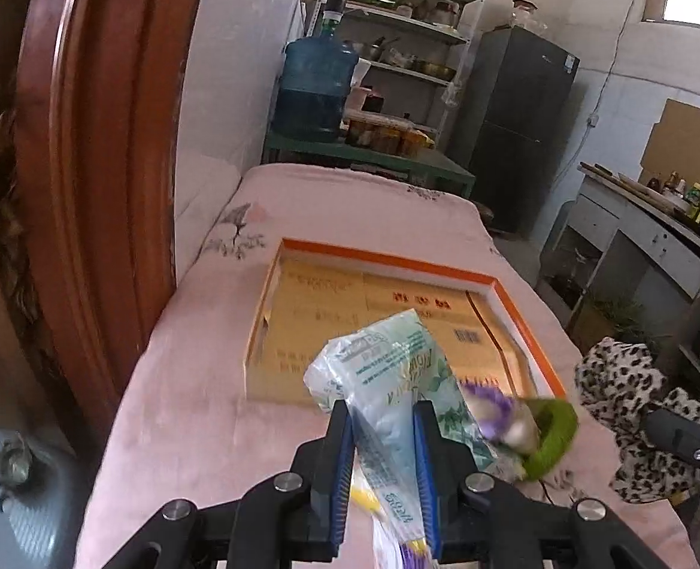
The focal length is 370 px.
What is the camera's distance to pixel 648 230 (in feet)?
3.472

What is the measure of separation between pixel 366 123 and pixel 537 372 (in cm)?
116.9

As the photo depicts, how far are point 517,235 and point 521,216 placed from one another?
0.557ft

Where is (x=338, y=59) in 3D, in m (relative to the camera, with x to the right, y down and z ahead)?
(-0.058, -0.799, 1.129)

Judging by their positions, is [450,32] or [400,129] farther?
[450,32]

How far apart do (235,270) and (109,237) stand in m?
0.179

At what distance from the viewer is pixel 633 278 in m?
1.349

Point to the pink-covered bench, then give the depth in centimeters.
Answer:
(198,438), 23.5 centimeters

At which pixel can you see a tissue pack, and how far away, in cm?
(390, 372), 12.4 cm

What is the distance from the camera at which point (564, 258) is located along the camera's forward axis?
5.360 ft

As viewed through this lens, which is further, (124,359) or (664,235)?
(664,235)

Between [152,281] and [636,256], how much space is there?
1.772m

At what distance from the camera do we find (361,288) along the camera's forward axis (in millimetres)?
445

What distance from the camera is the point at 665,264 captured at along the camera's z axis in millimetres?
972

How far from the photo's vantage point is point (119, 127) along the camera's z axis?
224mm

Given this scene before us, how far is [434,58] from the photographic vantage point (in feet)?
7.305

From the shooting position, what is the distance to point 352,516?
0.206 meters

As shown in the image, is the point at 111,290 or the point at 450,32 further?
the point at 450,32

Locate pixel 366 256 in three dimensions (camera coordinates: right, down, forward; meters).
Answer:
(0.021, -0.036, 0.470)
